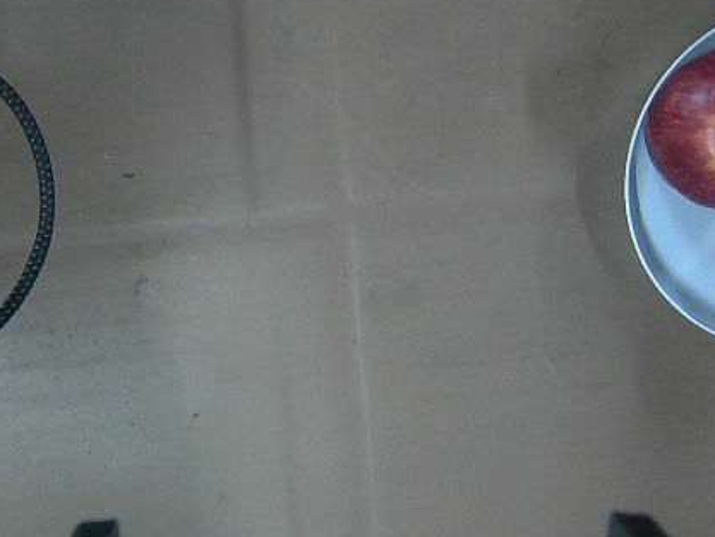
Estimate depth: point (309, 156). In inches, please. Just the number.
17.1

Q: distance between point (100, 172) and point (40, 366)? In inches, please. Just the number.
4.6

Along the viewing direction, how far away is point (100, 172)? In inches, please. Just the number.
16.9

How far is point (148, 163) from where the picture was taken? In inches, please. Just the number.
17.0

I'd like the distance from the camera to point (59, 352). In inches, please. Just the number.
17.5

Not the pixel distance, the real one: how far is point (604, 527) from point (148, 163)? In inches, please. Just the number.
13.2

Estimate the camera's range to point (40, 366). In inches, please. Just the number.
17.5

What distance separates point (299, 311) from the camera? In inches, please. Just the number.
17.7

